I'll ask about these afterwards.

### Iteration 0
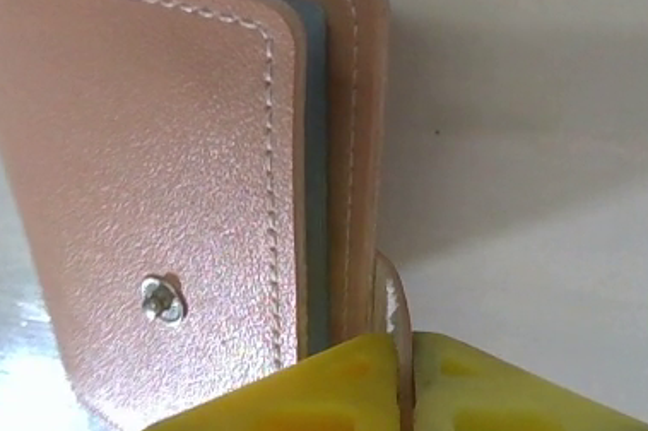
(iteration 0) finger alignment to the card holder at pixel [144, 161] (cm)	3.8 left, then 2.4 up

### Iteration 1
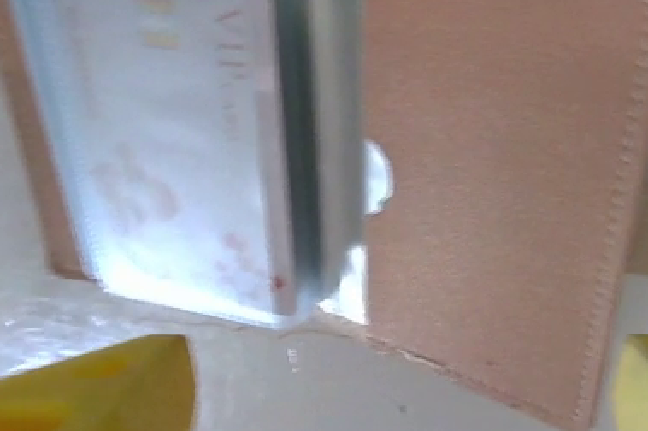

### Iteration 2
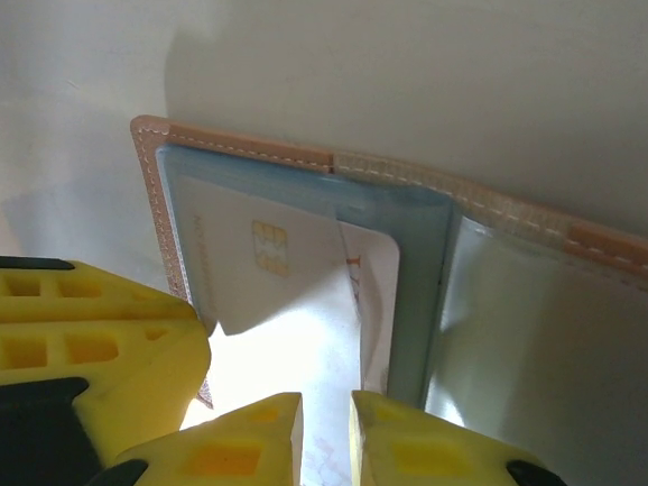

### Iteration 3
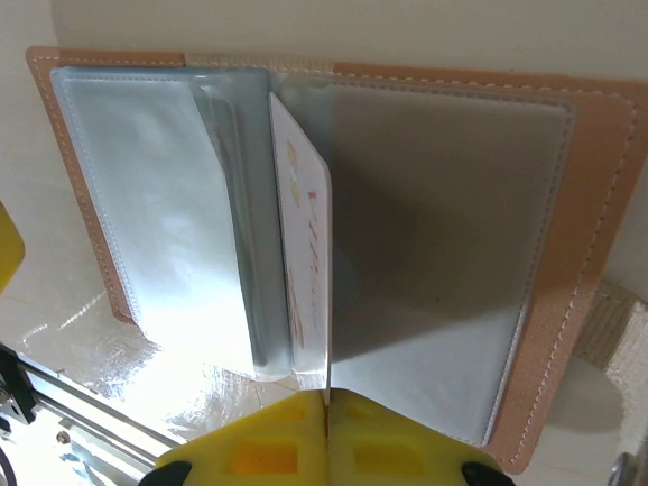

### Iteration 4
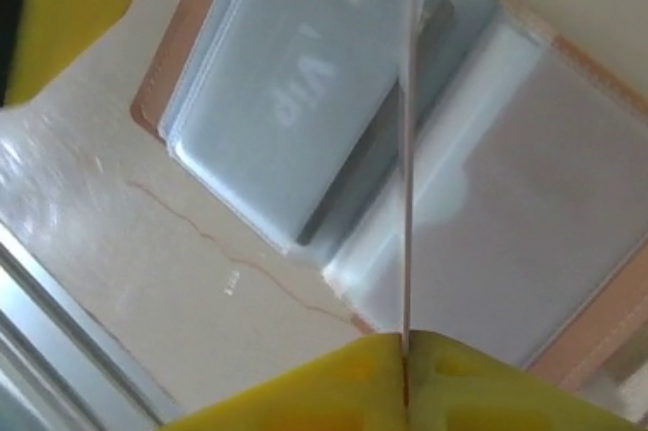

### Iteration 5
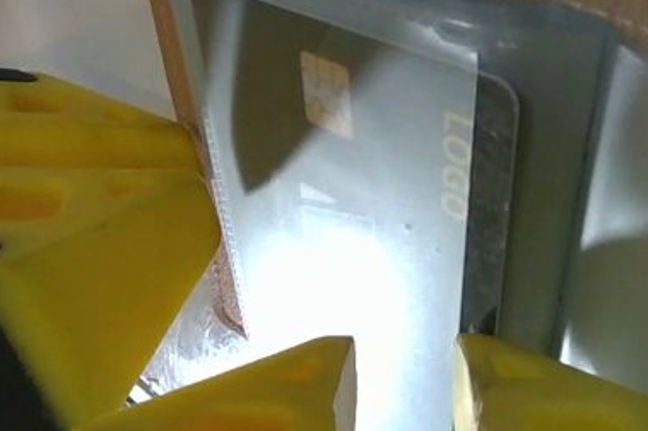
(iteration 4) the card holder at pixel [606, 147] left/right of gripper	right
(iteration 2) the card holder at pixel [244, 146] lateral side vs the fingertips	left
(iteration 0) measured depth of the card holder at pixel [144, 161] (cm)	9.8
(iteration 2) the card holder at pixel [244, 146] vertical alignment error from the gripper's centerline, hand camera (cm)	5.1 up
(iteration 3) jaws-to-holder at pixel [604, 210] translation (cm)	5.4 right, then 4.2 up, then 1.2 forward
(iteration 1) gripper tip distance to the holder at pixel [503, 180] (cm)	5.3
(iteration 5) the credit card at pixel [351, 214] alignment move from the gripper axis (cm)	0.9 left, then 1.3 up
